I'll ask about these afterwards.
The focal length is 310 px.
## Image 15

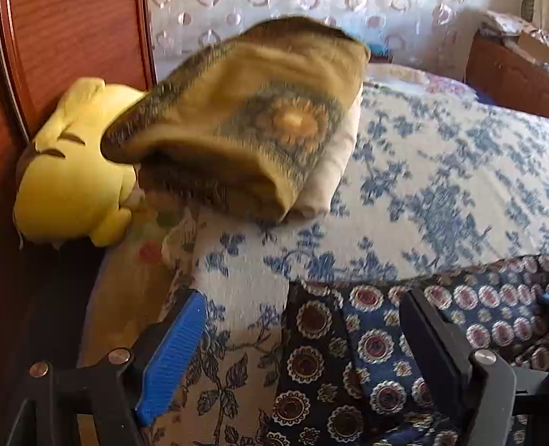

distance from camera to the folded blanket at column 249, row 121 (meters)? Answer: It's roughly 0.202 m from the lens.
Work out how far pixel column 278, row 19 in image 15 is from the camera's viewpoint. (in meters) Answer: 0.327 m or so.
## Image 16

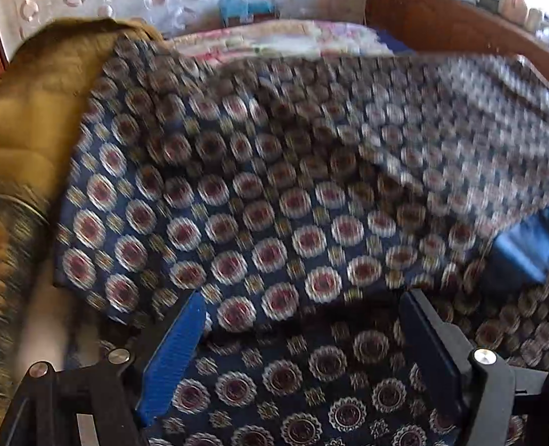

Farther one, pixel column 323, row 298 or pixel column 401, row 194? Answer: That would be pixel column 401, row 194.
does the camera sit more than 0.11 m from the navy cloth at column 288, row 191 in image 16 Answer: yes
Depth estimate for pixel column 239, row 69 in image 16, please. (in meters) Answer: I'd say 0.206 m.
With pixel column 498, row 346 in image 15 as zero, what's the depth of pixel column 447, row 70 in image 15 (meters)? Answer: Pixel column 447, row 70 in image 15 is 1.687 m farther back.
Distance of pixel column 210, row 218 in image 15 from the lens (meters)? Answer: Depth: 0.209 m.
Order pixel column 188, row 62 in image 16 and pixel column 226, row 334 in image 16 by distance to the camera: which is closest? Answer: Pixel column 226, row 334 in image 16 is nearer.
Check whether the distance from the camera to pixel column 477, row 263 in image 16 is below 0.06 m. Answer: no
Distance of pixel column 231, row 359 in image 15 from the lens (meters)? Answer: It's roughly 0.145 m from the lens.
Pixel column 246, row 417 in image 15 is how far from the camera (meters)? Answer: Roughly 0.125 m from the viewpoint.
